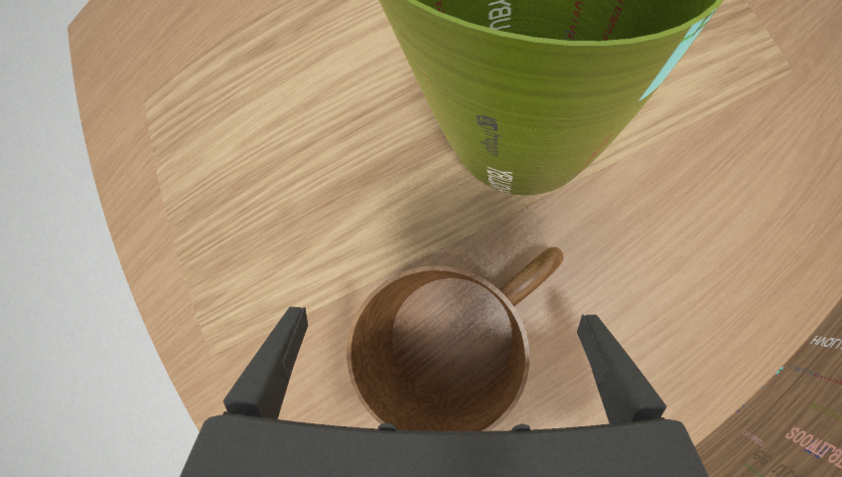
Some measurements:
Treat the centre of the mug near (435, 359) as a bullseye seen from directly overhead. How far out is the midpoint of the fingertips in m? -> 0.02
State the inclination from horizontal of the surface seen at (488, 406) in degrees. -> 87
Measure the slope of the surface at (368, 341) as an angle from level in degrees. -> 88
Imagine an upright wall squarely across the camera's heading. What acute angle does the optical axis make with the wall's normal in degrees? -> 78
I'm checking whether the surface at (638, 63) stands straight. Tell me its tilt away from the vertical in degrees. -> 0
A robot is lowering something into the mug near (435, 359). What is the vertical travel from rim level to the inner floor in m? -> 0.06
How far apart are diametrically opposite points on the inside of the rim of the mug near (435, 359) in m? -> 0.08
